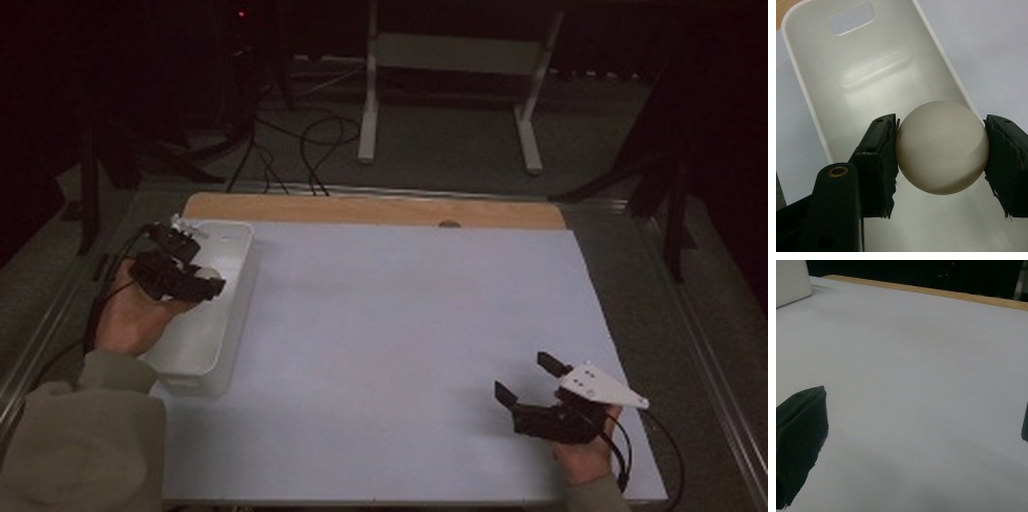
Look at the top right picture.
**Give me the width of the white ball at 942,146, please. Use a full sentence.**
To grasp the white ball at 942,146, the gripper must open about 3.8 cm.

